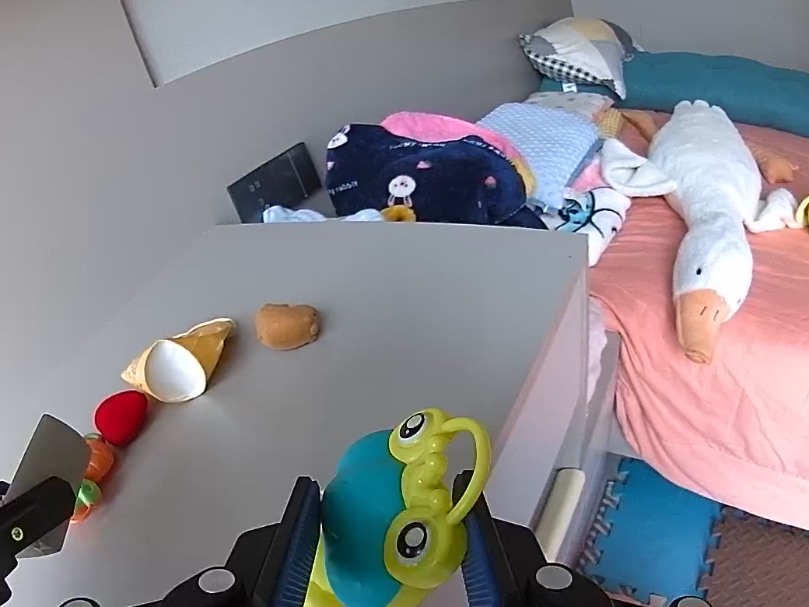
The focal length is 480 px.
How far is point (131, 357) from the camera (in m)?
0.410
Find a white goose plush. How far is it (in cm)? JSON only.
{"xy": [703, 168], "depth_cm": 73.1}
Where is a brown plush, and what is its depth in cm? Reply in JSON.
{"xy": [284, 326], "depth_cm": 32.9}
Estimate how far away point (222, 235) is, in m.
0.579
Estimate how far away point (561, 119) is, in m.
0.940
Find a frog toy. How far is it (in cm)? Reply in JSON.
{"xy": [392, 526], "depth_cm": 11.0}
